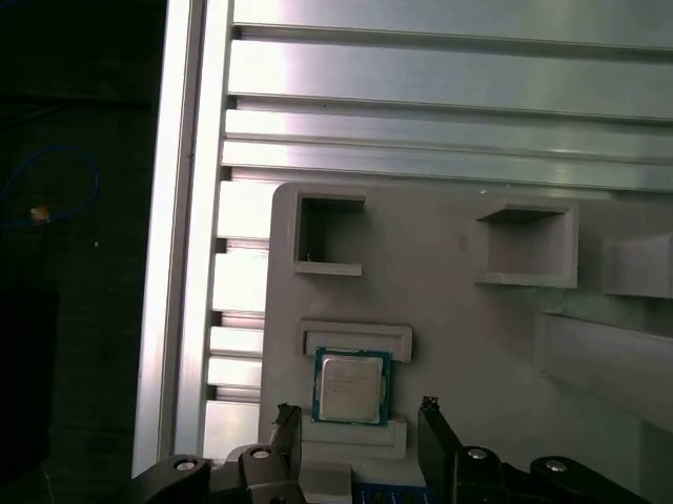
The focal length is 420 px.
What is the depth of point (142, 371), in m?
0.23
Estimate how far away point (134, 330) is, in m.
1.08
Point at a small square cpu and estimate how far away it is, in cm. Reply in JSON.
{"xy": [351, 380], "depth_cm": 20.3}
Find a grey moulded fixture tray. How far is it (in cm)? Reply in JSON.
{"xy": [529, 235], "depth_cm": 21.1}
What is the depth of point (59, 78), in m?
1.10
